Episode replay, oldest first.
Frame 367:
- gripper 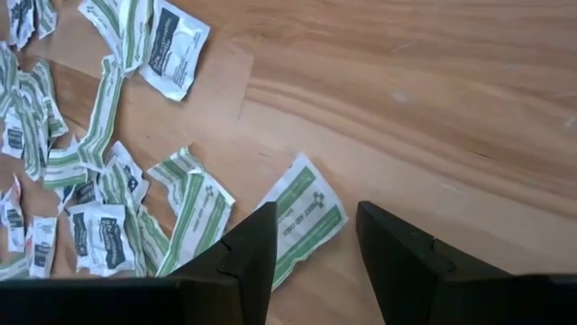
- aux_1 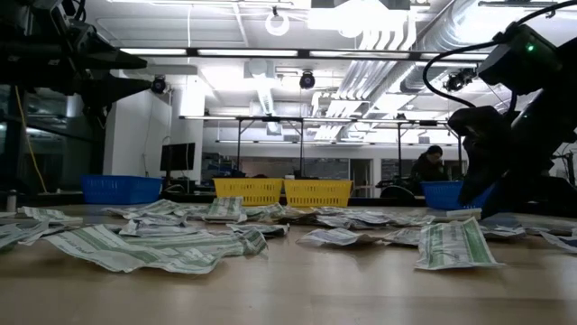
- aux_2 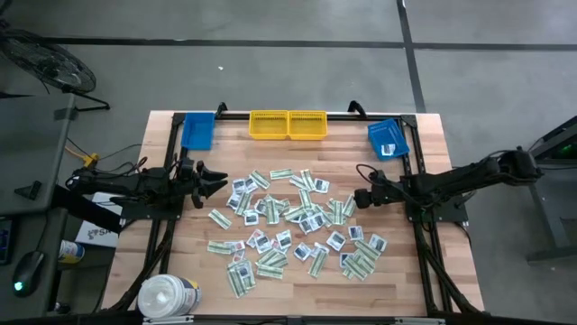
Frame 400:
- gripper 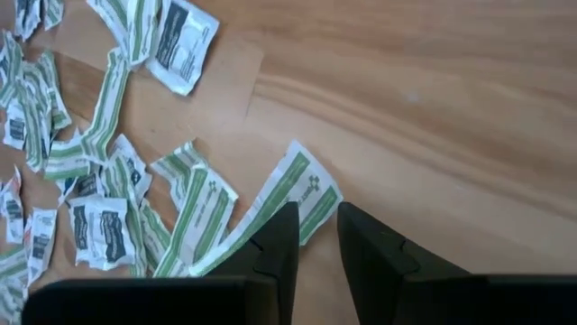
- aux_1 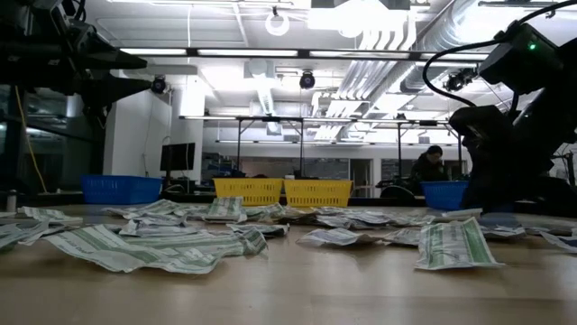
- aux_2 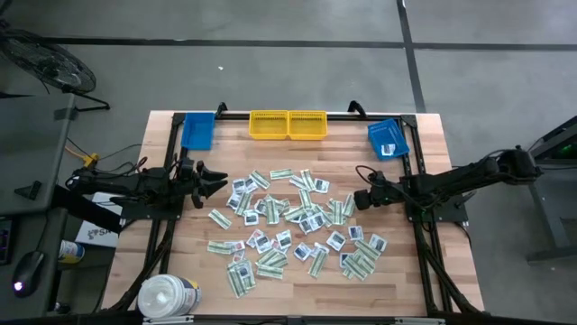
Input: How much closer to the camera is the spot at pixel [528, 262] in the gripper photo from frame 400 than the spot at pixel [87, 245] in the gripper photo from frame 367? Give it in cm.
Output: 13 cm.
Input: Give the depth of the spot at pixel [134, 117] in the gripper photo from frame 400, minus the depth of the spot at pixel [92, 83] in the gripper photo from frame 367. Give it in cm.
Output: -3 cm.
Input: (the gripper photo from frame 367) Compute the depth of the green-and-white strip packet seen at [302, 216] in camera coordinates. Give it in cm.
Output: About 12 cm.
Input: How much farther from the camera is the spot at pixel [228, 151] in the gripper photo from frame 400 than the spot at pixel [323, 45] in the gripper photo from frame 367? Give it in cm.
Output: 3 cm.
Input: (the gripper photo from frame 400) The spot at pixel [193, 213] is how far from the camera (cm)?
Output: About 15 cm.
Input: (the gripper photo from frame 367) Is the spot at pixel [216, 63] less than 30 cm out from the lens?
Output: Yes.
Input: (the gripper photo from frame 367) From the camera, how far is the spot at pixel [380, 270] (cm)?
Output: About 8 cm.
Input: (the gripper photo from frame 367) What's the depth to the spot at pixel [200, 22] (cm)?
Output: About 16 cm.
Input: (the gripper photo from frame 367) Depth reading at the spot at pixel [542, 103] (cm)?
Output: About 8 cm.
